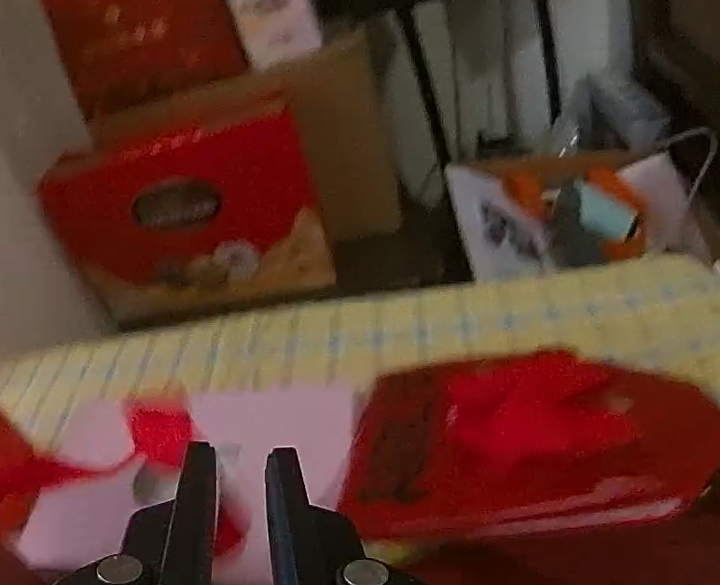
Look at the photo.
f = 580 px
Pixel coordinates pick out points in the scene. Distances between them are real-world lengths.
Pixel (200, 493) and pixel (74, 255) sit about 65.8 centimeters from each other.
Checking pixel (200, 493) against pixel (74, 255), the one with less depth is pixel (200, 493).
A straight line from pixel (601, 154) to pixel (650, 174) would be 7.9 centimeters long.
A string stretched from pixel (196, 189) to pixel (516, 115) would measure 68.2 centimeters.
The camera is separated from pixel (450, 271) by 70.3 centimeters.
From the look of it, pixel (601, 154) is 75.7 centimeters from the camera.
The camera sees pixel (650, 174) at a depth of 71.9 centimeters.
